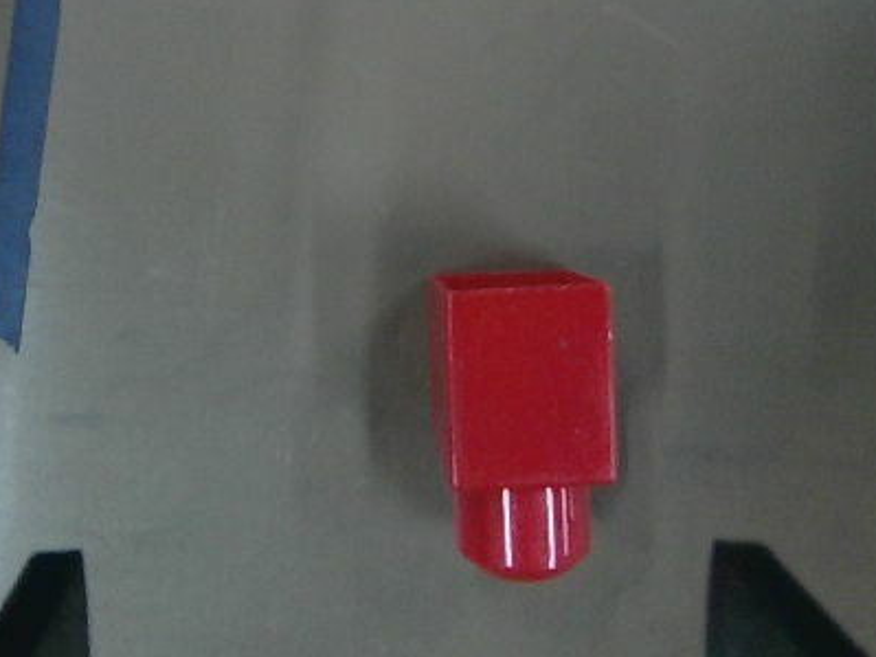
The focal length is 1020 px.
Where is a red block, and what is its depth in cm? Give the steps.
Position in the image: (523, 339)
Edge pixels: (439, 428), (612, 423)
Size in pixels = √((612 - 439)² + (428 - 423)²) = 173 px
Actual size ≈ 3.2 cm
Distance from the camera = focal length · actual size / size in pixels = 1020 · 3.2 / 173 = 18.9 cm
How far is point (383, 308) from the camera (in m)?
0.220
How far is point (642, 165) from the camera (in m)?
0.220
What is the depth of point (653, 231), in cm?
22.0
